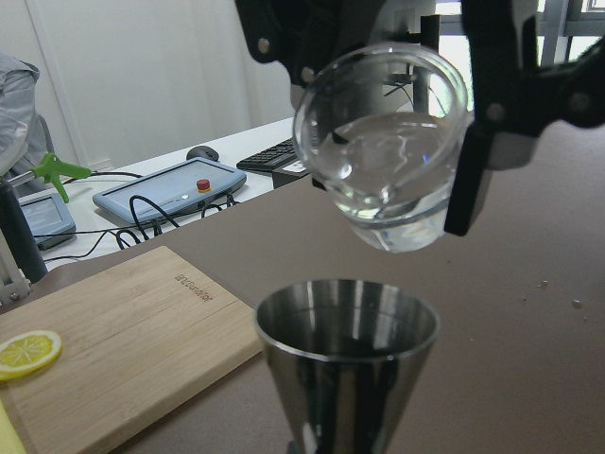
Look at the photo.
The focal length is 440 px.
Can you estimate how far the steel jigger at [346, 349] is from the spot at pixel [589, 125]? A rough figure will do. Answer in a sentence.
Going straight from the spot at pixel [589, 125] to the steel jigger at [346, 349] covers 3 inches.
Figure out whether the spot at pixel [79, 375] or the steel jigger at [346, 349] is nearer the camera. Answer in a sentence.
Between the steel jigger at [346, 349] and the spot at pixel [79, 375], the one that comes first in depth is the steel jigger at [346, 349].
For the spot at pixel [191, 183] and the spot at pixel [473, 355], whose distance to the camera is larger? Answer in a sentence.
Between the spot at pixel [473, 355] and the spot at pixel [191, 183], the one that lies farther from the camera is the spot at pixel [191, 183].
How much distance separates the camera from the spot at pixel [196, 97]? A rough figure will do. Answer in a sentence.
The distance between the lens and the spot at pixel [196, 97] is 106 inches.
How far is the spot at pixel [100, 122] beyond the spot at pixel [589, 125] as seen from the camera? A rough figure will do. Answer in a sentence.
From the camera, the spot at pixel [100, 122] is more distant than the spot at pixel [589, 125] by 89 inches.
